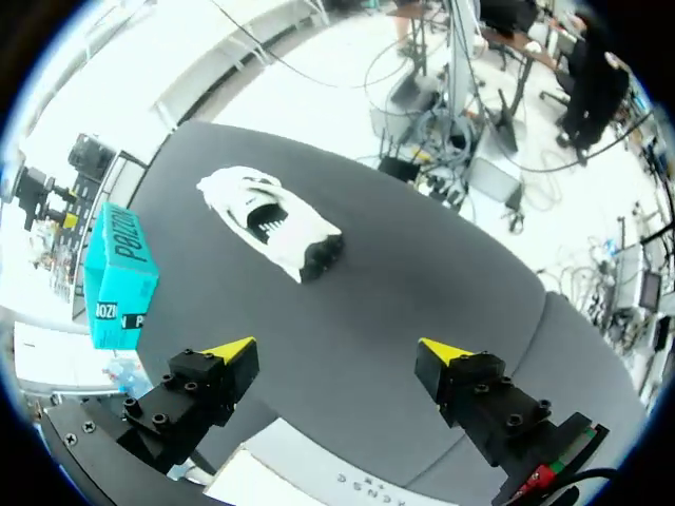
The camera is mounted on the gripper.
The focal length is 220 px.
The spot at (326, 338) and the spot at (274, 90): which is further from the camera?
spot at (274, 90)

I want to know how far the spot at (317, 198) is from the camera. Measure in meters. Digits only.
0.344

Now find how far the bare table near (443, 286) is from the spot at (274, 90). Measure in meters. Digits only.
2.374

For this image, determine the depth of the bare table near (443, 286). Measure in meters. Digits only.
0.268

which one closer to camera, the spot at (267, 117) or the spot at (310, 385)?
spot at (310, 385)

